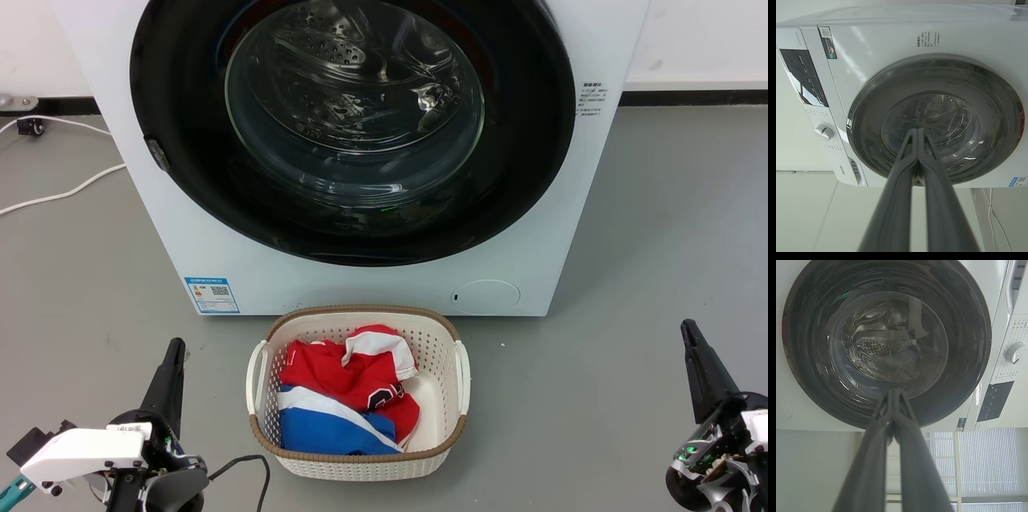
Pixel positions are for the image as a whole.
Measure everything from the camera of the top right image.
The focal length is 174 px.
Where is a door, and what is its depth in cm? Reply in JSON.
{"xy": [938, 119], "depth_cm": 53.7}
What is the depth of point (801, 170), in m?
1.728
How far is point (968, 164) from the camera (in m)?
0.581
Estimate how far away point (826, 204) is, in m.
1.407
